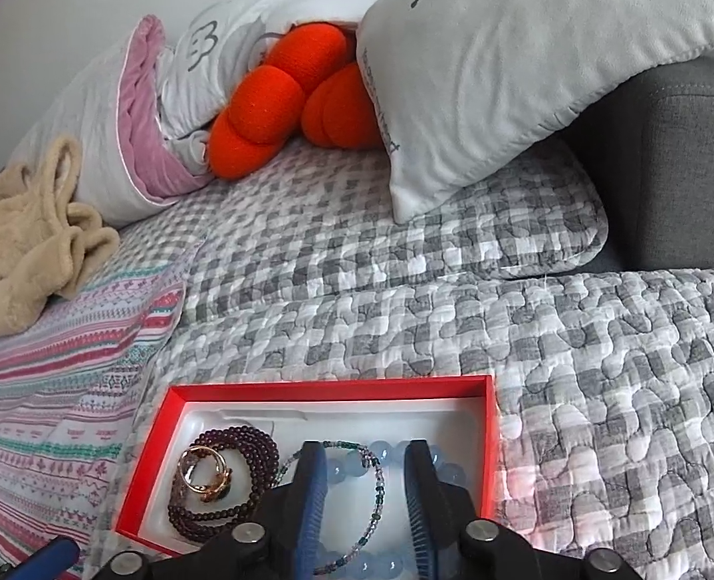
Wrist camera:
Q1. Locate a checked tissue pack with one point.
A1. Not in frame

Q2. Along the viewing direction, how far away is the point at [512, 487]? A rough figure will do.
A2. 17 centimeters

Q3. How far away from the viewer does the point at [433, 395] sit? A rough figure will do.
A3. 17 centimeters

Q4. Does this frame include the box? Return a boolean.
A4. True

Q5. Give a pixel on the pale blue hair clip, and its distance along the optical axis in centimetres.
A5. Not in this picture

